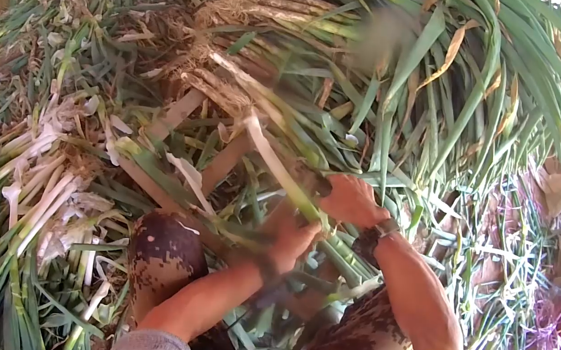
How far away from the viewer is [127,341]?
0.814 ft

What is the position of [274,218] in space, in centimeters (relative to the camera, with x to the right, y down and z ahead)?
(-1.3, 9.2, 58.3)

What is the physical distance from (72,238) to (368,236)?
805 millimetres

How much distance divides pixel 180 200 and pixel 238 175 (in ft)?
1.247

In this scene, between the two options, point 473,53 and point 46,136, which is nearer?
point 473,53

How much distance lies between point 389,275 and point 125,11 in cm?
147.2

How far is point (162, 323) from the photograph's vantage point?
0.295 m

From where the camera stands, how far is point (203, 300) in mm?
347

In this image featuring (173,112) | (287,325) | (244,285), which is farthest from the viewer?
(287,325)

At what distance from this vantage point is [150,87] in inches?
36.88

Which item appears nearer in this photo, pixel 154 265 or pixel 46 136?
pixel 154 265

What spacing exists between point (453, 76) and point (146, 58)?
42.22 inches

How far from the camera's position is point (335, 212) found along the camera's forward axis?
464 millimetres

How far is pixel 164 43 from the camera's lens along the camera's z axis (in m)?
1.044

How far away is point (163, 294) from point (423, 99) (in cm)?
61.0

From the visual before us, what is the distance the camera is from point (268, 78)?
2.234 ft

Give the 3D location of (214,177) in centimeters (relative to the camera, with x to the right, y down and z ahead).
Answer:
(-14.1, 0.5, 59.1)

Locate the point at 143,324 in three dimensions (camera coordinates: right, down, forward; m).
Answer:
(-0.176, 0.195, 0.294)

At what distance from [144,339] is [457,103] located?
68.9cm

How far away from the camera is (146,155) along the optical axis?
56.6cm

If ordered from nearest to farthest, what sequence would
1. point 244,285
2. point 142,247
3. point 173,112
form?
point 142,247, point 244,285, point 173,112

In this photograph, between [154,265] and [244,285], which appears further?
[244,285]

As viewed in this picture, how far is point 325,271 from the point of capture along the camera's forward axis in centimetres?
58.4
